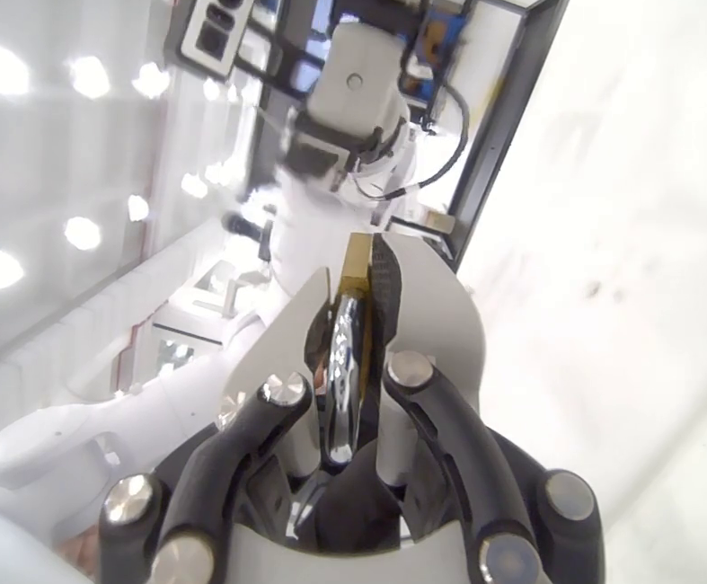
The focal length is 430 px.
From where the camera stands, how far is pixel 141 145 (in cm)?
477.2

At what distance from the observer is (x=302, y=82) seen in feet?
0.929

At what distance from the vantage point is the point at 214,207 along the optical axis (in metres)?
6.140

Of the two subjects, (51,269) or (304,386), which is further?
(51,269)

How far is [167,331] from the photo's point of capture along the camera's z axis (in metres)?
5.723

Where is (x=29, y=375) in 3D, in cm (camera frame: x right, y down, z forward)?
(-305.3, 78.3, 393.0)

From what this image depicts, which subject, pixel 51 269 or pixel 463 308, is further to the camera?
pixel 51 269

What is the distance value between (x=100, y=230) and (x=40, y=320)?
1.078m

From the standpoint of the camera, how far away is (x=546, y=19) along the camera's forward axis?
117.0 cm

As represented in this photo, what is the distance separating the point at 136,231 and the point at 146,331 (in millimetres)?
1327

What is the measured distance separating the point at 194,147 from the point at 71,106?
180.7 cm

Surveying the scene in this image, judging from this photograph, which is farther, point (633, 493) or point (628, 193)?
point (628, 193)

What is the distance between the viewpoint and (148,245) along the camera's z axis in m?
5.495

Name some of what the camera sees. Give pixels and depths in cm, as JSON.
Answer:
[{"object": "brass lock", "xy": [358, 269], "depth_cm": 12.2}]

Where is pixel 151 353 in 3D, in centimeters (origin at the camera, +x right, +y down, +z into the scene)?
(-276.3, 83.5, 574.5)

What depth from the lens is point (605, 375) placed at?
0.259 metres

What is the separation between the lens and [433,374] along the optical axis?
0.088 m

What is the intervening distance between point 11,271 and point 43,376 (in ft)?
3.639
